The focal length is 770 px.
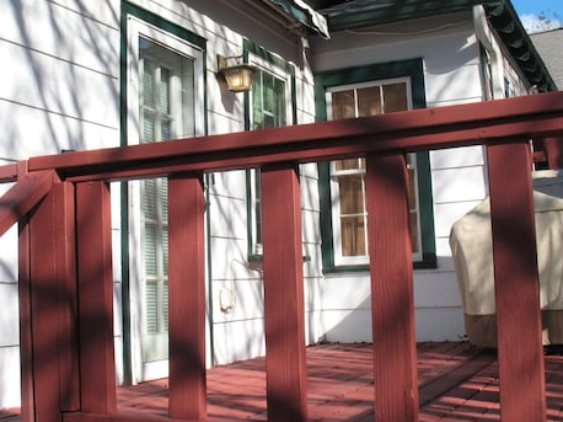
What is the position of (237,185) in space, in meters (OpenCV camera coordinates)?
(-0.31, -0.18, 5.47)

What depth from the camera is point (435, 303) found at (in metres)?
6.23

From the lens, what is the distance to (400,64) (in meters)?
6.49

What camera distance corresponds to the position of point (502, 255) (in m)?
1.40

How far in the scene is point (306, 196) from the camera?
253 inches

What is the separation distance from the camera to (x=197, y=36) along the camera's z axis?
16.6ft

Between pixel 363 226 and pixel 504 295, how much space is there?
5.22 meters

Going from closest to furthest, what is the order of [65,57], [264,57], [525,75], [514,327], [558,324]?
1. [514,327]
2. [65,57]
3. [558,324]
4. [264,57]
5. [525,75]

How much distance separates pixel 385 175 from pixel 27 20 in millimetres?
2739

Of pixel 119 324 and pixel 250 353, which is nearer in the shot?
pixel 119 324

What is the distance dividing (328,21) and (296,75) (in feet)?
1.77

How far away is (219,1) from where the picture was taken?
5.40 meters

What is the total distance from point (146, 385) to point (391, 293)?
2936mm

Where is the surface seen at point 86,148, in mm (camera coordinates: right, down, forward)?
(-1023, -329, 4013)

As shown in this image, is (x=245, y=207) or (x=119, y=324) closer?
(x=119, y=324)

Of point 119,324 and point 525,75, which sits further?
point 525,75

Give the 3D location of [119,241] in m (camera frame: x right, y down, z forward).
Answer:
(-0.88, 0.17, 4.19)

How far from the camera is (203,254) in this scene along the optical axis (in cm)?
172

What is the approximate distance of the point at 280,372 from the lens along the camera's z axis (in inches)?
62.0

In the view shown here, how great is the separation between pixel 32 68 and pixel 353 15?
337cm

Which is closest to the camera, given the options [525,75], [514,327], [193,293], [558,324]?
[514,327]

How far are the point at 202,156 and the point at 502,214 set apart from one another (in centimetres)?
65

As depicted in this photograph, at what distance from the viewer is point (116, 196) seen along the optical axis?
165 inches
